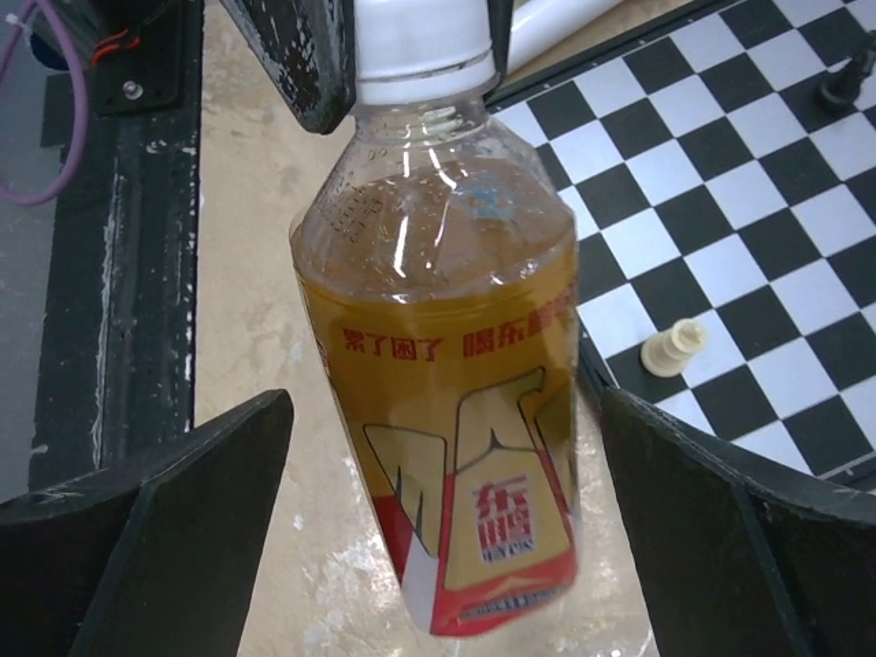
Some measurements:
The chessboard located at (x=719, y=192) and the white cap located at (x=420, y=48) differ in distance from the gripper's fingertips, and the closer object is the white cap.
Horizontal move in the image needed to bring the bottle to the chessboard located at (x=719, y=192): right.
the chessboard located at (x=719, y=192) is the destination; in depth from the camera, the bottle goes farther
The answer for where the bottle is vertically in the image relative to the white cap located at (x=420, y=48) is down.
